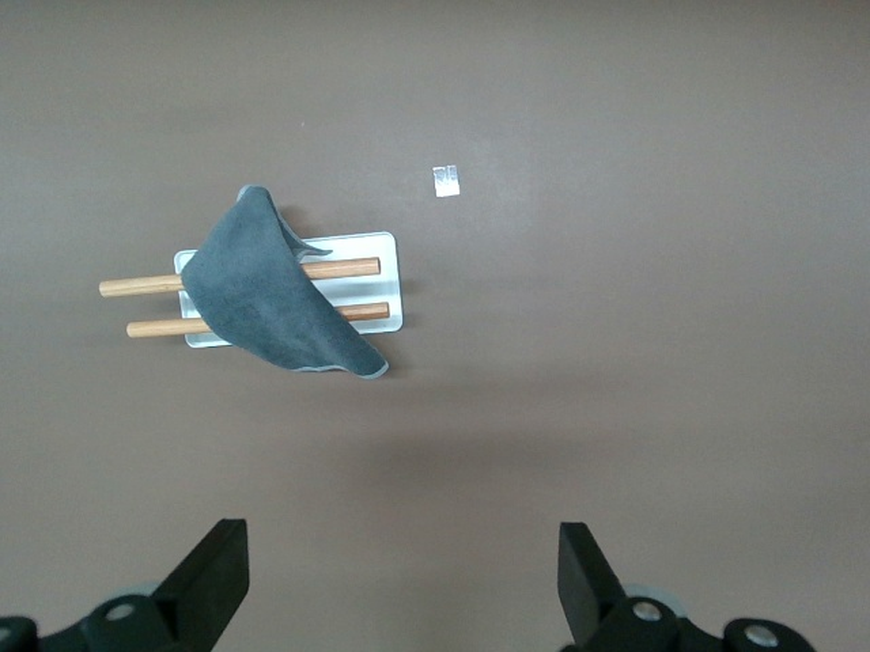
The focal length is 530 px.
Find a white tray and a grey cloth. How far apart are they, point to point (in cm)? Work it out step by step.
White tray: pixel (378, 288), depth ≈ 56.5 cm
Grey cloth: pixel (249, 288), depth ≈ 43.4 cm
Offset in the image plane ≈ 9.2 cm
Depth offset = 56.5 − 43.4 = 13.1 cm
Distance = √(offset in the image plane² + depth offset²) = √(9.2² + 13.1²) = 16.0 cm
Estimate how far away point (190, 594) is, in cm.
11.5
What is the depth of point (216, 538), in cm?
13.5
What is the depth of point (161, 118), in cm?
55.5
